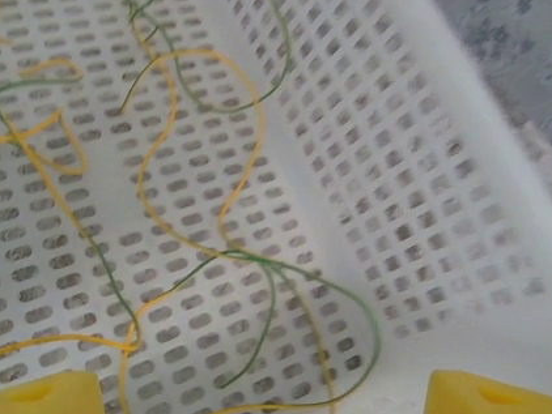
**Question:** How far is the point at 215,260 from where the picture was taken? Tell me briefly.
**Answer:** Somewhere near 248 millimetres.

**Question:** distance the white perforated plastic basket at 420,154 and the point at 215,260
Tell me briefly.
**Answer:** approx 107 millimetres

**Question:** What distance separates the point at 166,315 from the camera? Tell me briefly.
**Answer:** It's 233 millimetres away.

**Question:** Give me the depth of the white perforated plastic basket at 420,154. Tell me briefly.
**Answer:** 225 millimetres, roughly.

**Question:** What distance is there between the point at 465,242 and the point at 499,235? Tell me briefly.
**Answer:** Best guess: 16 millimetres.

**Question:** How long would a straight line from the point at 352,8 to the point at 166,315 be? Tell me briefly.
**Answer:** My estimate is 165 millimetres.

